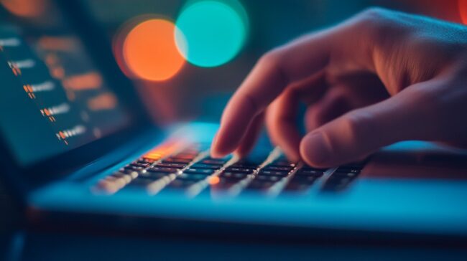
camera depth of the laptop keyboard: 46.5 cm.
